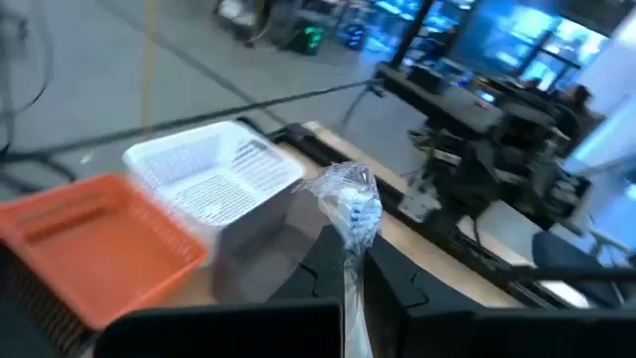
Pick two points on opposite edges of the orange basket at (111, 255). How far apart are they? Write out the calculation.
Physical size ≈ 12.3 cm
Edges: (48, 287), (142, 194)
Apparent size = √((142 − 48)² + (287 − 194)²) = 132 px
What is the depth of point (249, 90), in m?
2.893
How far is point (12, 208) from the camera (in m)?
0.276
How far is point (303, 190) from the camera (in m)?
0.460
